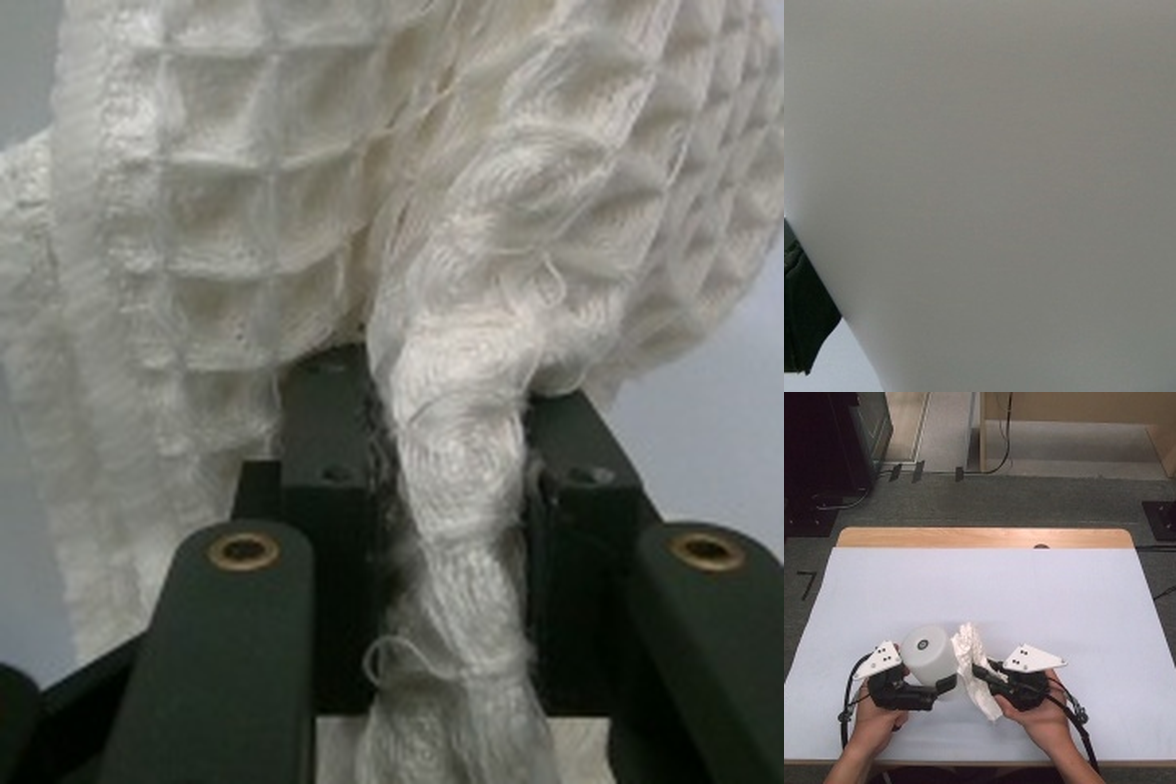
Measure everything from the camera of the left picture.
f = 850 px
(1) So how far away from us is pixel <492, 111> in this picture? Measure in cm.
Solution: Approximately 8.7 cm.
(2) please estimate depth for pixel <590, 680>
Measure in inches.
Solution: It's roughly 3.2 in from the lens.
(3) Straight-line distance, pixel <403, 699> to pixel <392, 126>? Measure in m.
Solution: The distance is about 0.058 m.
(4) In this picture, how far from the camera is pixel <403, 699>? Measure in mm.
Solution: It's 80 mm away.
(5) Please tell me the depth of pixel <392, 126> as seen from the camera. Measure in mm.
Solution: Pixel <392, 126> sits about 90 mm away.
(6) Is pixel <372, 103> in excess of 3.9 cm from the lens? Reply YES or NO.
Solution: YES.
